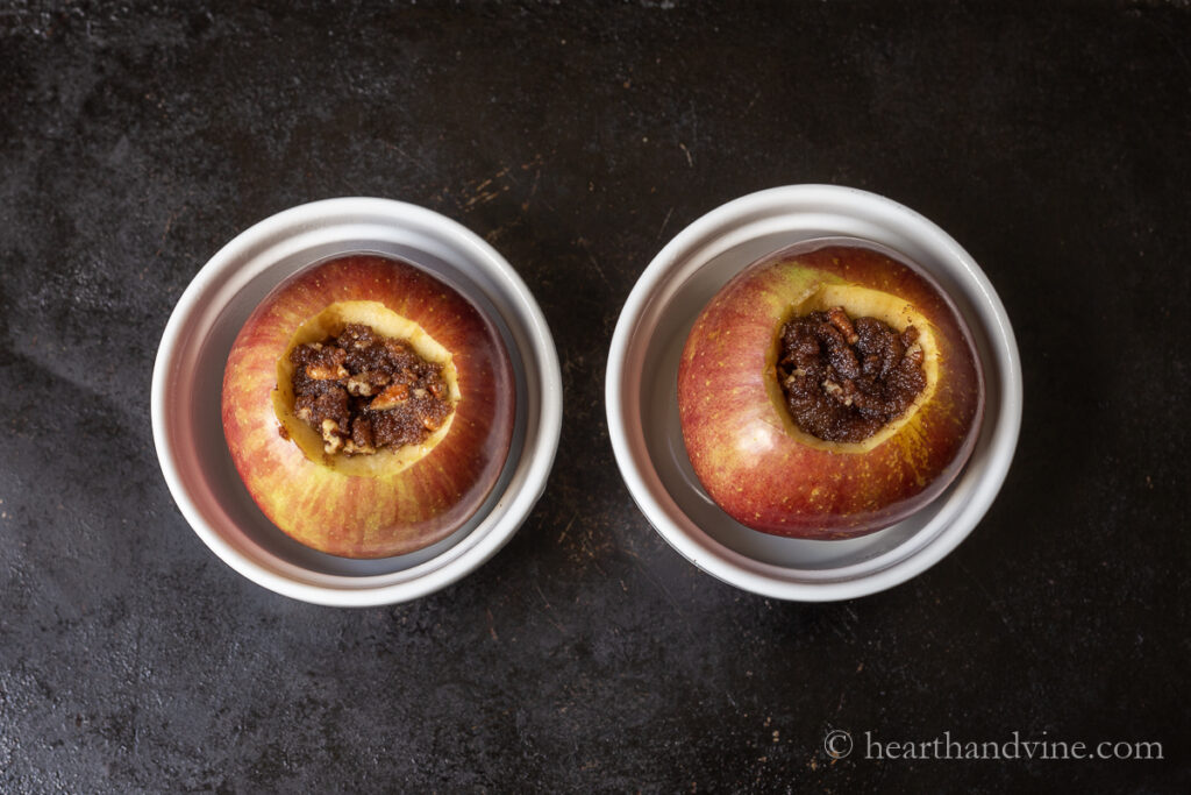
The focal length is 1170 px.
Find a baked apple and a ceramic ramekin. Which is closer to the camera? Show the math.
Baked apple: at (368, 407), depth ≈ 27.9 cm
Ceramic ramekin: at (660, 417), depth ≈ 34.4 cm
Depths: 27.9 < 34.4
Answer: baked apple
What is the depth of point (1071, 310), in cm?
36.1
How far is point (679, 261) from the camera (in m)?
0.325
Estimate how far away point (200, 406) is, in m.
0.332
